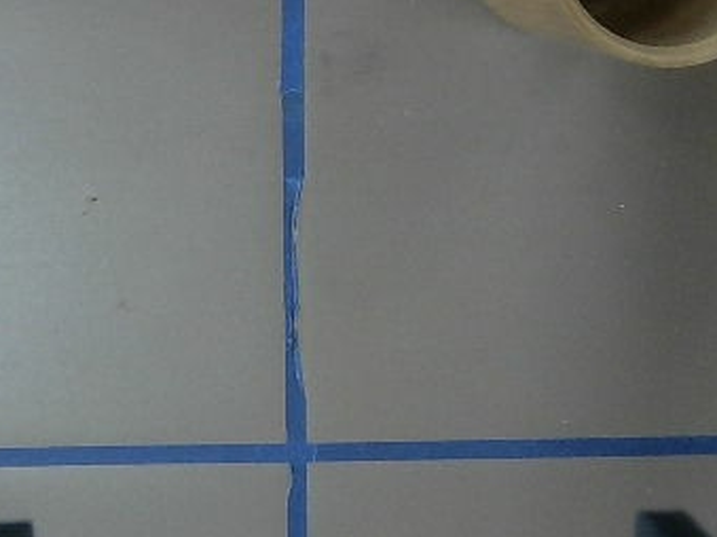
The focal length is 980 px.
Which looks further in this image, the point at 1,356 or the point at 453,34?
the point at 1,356

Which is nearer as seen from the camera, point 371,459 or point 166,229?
point 166,229

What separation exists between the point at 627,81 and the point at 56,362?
0.296 metres

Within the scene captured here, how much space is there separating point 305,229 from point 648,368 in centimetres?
17.8

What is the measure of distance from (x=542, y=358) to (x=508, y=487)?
6.9 cm

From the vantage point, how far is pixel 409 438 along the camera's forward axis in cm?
49.5

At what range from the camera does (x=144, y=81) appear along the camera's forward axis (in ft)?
1.414

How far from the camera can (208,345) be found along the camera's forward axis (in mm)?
472

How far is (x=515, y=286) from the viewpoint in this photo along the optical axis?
1.558 ft

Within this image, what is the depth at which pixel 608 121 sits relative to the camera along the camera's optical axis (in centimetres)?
45.5

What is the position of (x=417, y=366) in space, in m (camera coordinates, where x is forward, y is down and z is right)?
(0.483, 0.047, 0.028)

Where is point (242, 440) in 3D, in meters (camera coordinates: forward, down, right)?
(0.488, 0.084, -0.057)

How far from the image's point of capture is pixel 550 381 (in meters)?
0.491

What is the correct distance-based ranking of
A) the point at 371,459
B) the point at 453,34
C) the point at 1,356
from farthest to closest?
the point at 371,459 > the point at 1,356 > the point at 453,34

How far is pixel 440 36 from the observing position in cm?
43.7

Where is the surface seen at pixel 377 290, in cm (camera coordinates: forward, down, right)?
(47.0, 1.0, 0.9)

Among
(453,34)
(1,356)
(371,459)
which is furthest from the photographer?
(371,459)

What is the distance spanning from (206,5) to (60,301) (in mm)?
156

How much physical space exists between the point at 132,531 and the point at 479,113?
0.880 feet

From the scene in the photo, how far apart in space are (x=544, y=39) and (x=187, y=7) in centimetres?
15.9

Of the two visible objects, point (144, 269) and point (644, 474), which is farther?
point (644, 474)

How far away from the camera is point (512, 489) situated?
507 millimetres

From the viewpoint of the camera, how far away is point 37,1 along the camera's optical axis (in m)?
0.416
